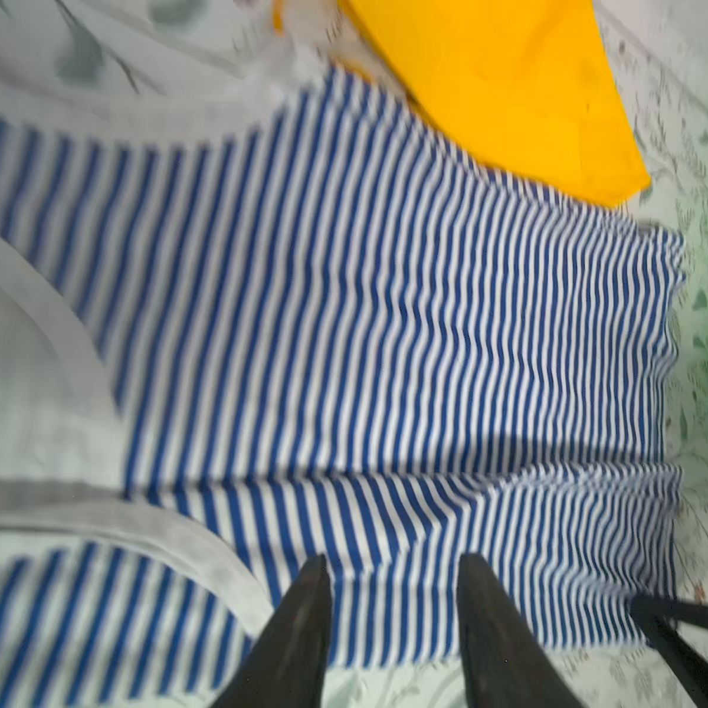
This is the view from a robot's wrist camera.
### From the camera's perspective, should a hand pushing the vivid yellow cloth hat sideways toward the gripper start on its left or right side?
right

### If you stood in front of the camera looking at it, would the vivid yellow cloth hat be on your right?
no

